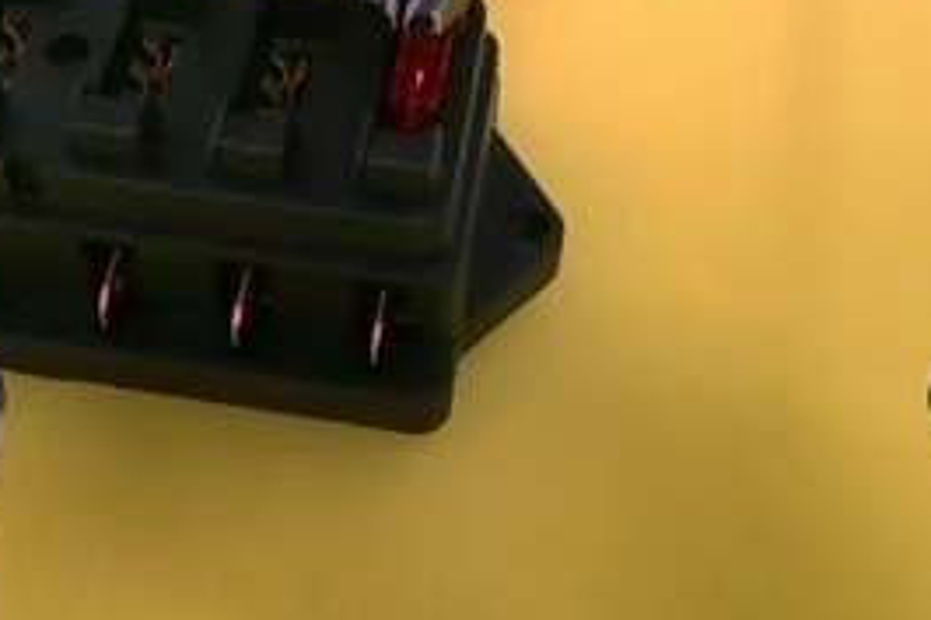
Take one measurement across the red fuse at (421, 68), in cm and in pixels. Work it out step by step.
Physical size ~ 1.1 cm
Endpoints: (407, 132), (430, 29)
Size in the image = sqrt((430 - 407)**2 + (132 - 29)**2) = 106 px
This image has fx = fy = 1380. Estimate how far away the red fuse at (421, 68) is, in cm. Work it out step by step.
Distance = focal length * physical size / size in the image = 1380 * 1.1 / 106 = 14.3 cm
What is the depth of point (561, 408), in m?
0.16
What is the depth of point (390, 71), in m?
0.14
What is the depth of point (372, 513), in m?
0.15
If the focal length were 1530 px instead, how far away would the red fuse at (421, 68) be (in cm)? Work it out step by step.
Distance = focal length * physical size / size in the image = 1530 * 1.1 / 106 = 15.9 cm
